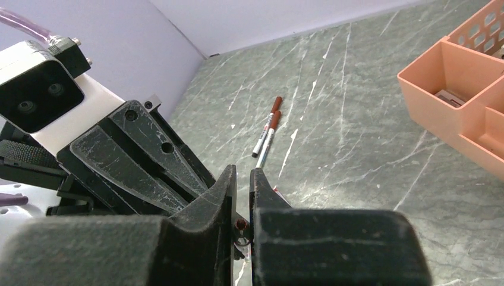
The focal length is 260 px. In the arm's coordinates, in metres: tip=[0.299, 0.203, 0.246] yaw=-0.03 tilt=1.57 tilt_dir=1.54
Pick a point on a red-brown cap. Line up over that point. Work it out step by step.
Red-brown cap: at (277, 114)
Spot straight below the gripper: (366, 267)
Gap right in the image ~ -0.097 m
Gap up in the image ~ 0.297 m
Image right, in the arm's axes = (cos(yaw), sin(yaw)) = (cos(-0.03), sin(-0.03)) = (1.000, -0.030)
Image up, in the arm's axes = (-sin(yaw), cos(yaw)) = (0.030, 1.000)
Move = gap right * image right + gap up * image up = -0.097 * (1.000, -0.030) + 0.297 * (0.030, 1.000) = (-0.088, 0.300) m
Goal = tip + move = (0.299, 0.203) + (-0.088, 0.300) = (0.211, 0.503) m
Length of the move = sqrt((-0.088)**2 + 0.300**2) = 0.313 m
Lined up already (within 0.02 m)? 0.313 >= 0.02, so no
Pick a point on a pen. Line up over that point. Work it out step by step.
Pen: at (279, 98)
Spot straight below the gripper: (366, 267)
Gap right in the image ~ -0.088 m
Gap up in the image ~ 0.336 m
Image right, in the arm's axes = (cos(yaw), sin(yaw)) = (cos(-0.03), sin(-0.03)) = (1.000, -0.030)
Image up, in the arm's axes = (-sin(yaw), cos(yaw)) = (0.030, 1.000)
Move = gap right * image right + gap up * image up = -0.088 * (1.000, -0.030) + 0.336 * (0.030, 1.000) = (-0.078, 0.339) m
Goal = tip + move = (0.299, 0.203) + (-0.078, 0.339) = (0.221, 0.542) m
Length of the move = sqrt((-0.078)**2 + 0.339**2) = 0.348 m
Lined up already (within 0.02 m)? 0.348 >= 0.02, so no
